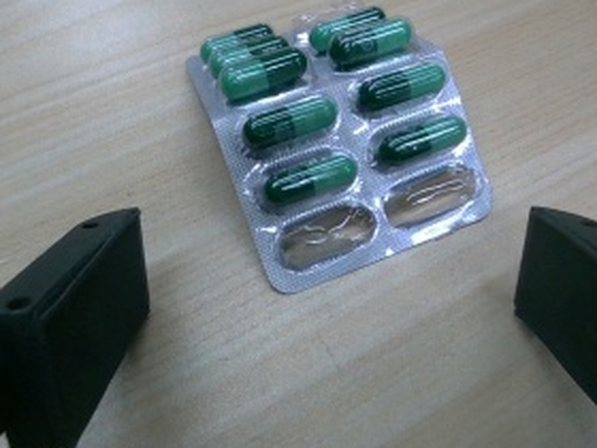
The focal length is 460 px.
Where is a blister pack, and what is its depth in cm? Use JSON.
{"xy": [337, 139], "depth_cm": 10.5}
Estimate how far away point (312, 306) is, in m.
0.10
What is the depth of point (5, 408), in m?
0.06
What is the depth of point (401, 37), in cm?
11.3
